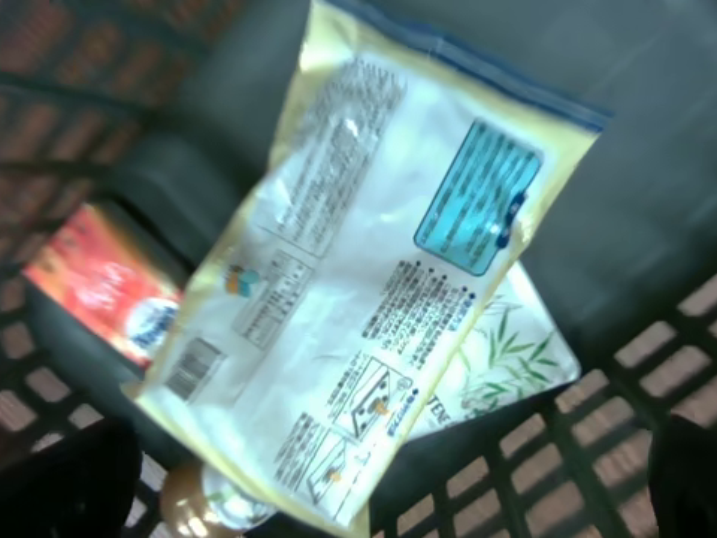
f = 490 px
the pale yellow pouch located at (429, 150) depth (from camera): 7.9 inches
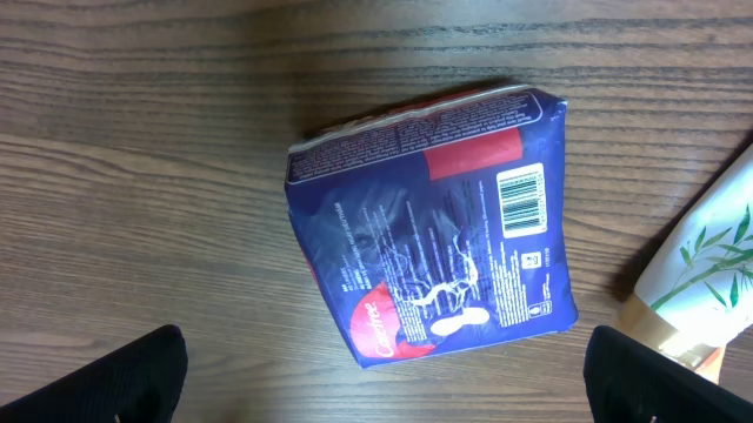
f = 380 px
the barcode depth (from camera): 6.1 inches
